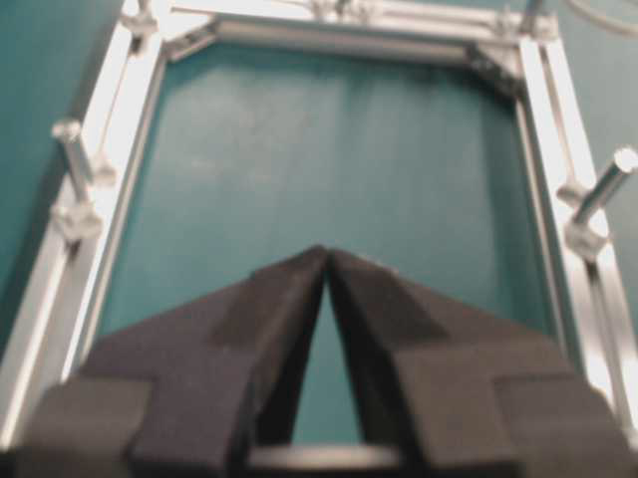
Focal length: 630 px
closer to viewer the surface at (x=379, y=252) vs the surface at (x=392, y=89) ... the surface at (x=379, y=252)
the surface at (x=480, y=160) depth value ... 41.2 cm
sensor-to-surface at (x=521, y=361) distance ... 7.3 cm
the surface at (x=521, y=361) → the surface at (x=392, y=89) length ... 39.1 cm
